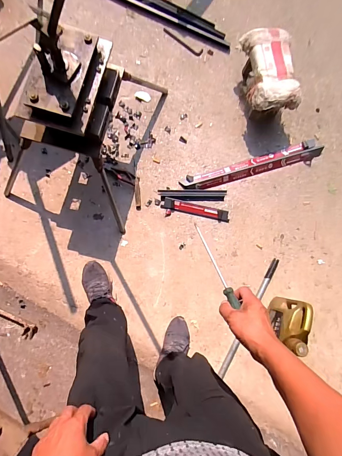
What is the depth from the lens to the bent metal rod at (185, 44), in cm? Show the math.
Edge pixels: (163, 30), (202, 52)
Physical span across the view: about 21.3 cm
Apparent span = sqrt((202 - 163)^2 + (52 - 30)^2) = 45 px
Focal length: about 290 px
Distance = focal length * physical span / apparent span = 290 * 21.3 / 45 = 137.3 cm
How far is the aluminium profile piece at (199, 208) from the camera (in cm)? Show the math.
Edge pixels: (163, 202), (228, 217)
Physical span across the view: about 29.8 cm
Apparent span = sqrt((228 - 163)^2 + (217 - 202)^2) = 67 px
Distance = focal length * physical span / apparent span = 290 * 29.8 / 67 = 129.0 cm
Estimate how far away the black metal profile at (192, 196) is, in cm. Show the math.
Edge pixels: (158, 194), (226, 194)
Physical span across the view: about 30.8 cm
Apparent span = 226 - 158 = 68 px
Distance = focal length * physical span / apparent span = 290 * 30.8 / 68 = 131.4 cm
